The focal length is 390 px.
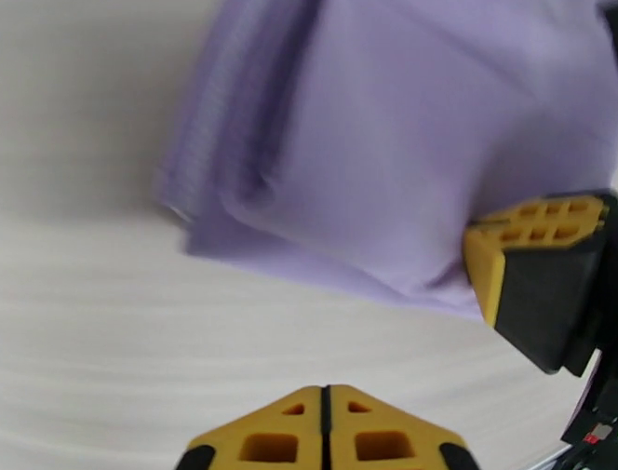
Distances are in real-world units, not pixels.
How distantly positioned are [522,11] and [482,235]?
0.370ft

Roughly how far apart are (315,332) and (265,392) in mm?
38

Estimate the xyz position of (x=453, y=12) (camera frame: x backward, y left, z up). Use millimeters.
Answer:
(-135, -61, 93)

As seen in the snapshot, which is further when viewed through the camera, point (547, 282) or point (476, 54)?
point (476, 54)

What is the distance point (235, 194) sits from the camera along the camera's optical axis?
5.35 inches

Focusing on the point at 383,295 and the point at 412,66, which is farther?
the point at 383,295

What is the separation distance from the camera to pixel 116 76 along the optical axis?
0.114 m

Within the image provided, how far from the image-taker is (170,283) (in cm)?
14.2

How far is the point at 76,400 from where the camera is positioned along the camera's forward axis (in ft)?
0.480

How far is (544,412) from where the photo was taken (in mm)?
254

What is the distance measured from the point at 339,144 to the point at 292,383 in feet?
0.352

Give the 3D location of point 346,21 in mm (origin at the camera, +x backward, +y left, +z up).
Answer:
(-127, -14, 78)

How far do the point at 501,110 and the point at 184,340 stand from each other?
0.551ft

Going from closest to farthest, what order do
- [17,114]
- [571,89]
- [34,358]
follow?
[17,114] → [34,358] → [571,89]

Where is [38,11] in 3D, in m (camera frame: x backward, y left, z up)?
(-0.096, 0.100, 0.080)

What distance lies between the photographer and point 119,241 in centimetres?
13.1

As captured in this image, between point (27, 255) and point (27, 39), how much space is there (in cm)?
8.3

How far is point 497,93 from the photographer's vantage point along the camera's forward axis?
0.150 meters

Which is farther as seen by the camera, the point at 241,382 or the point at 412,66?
the point at 241,382

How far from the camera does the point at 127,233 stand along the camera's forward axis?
0.132m

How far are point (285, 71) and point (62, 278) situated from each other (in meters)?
0.116

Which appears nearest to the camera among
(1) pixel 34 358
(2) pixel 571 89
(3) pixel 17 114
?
(3) pixel 17 114

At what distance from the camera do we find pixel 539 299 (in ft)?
0.389
